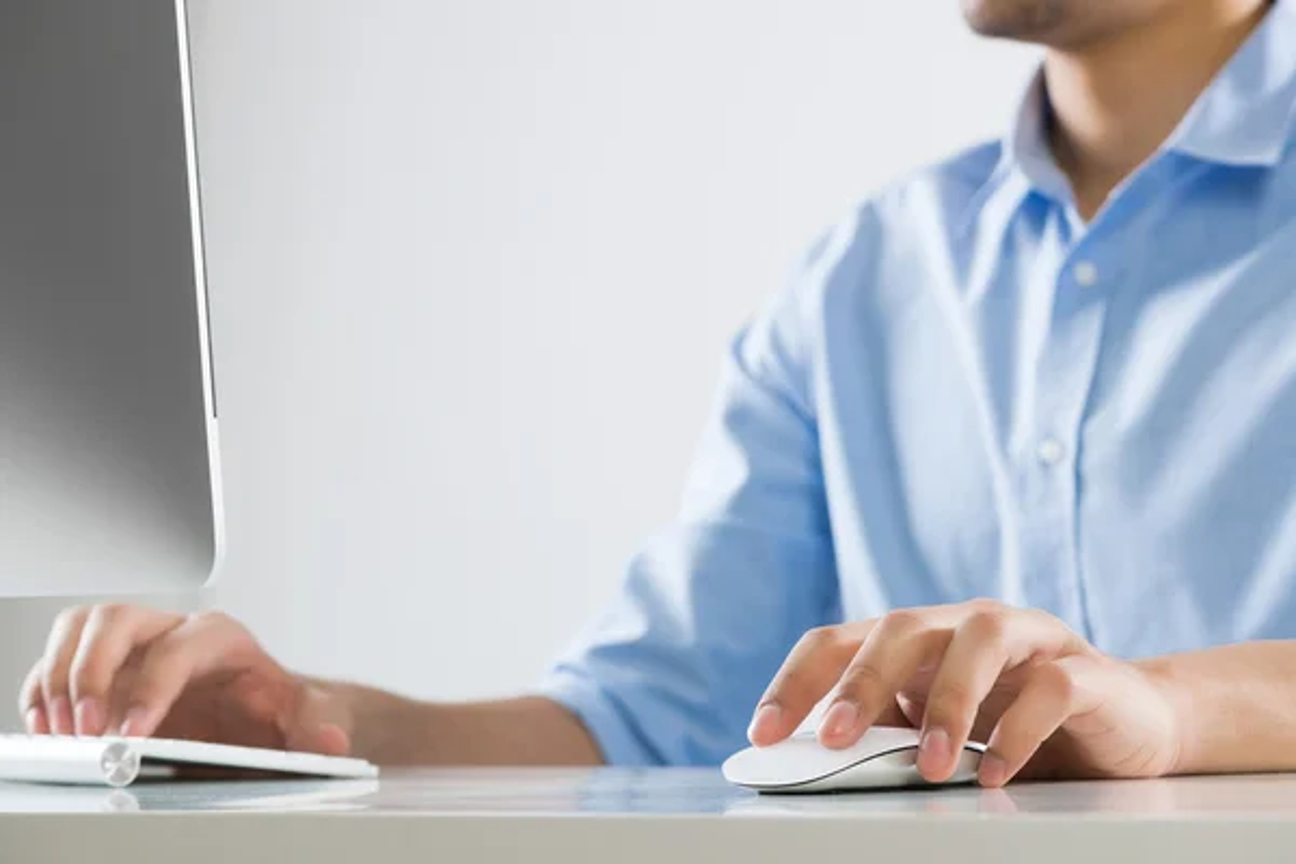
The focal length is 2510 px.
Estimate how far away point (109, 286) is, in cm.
119.0
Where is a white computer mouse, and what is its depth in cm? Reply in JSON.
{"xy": [841, 763], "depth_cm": 104.9}
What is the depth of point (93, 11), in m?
1.198
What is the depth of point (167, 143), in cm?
119.4
